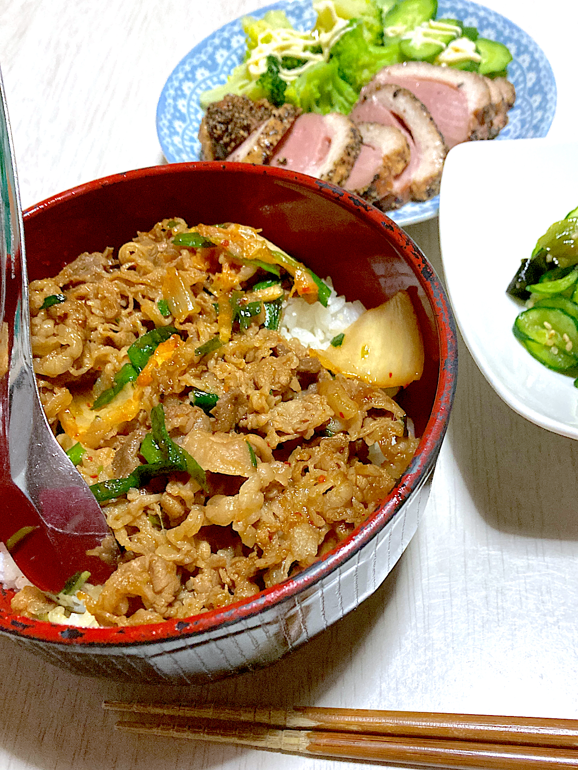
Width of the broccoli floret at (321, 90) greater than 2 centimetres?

yes

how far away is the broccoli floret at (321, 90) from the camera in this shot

approximately 47 centimetres

